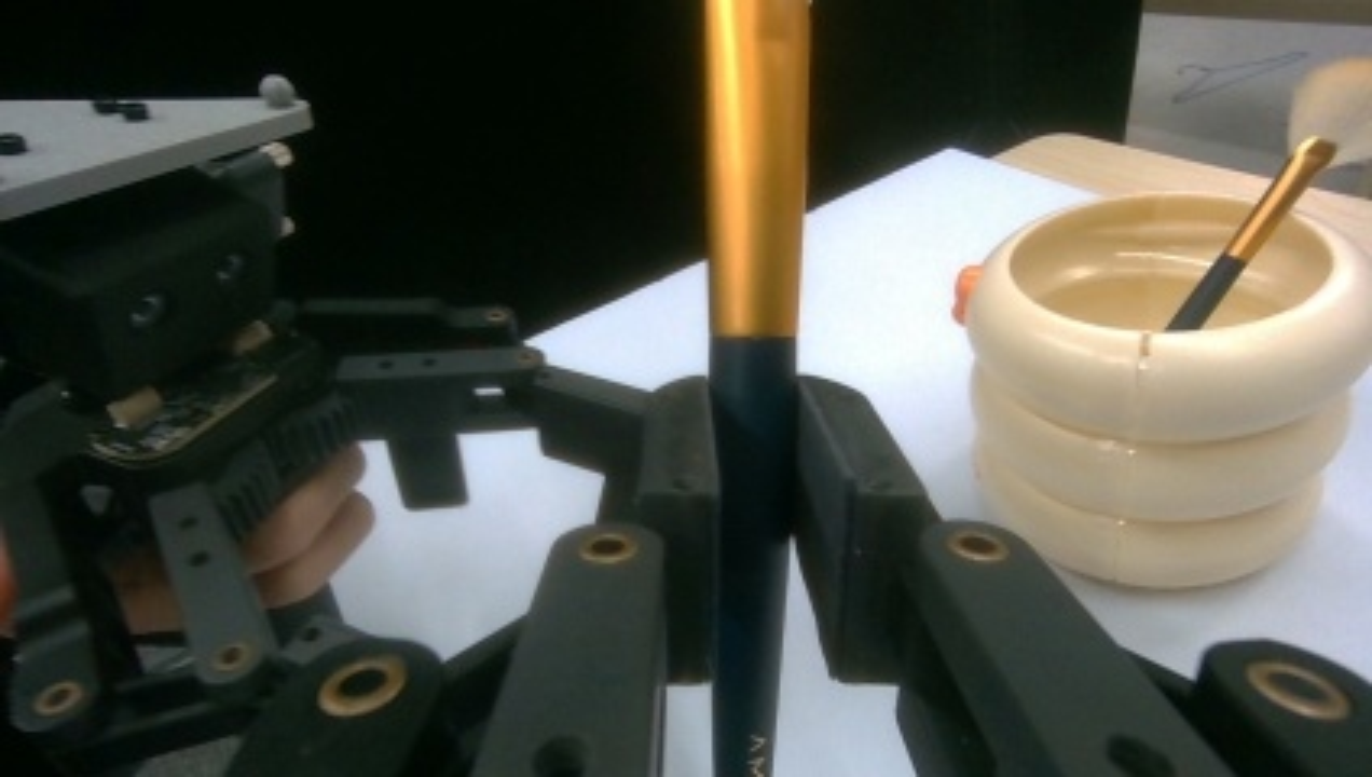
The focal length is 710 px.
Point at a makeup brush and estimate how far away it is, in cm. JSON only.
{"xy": [752, 244], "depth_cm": 8.1}
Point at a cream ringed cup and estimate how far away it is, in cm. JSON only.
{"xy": [1160, 403], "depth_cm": 17.6}
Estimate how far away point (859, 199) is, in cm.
51.3
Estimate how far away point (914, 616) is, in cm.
6.9
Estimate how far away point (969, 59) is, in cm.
101.4
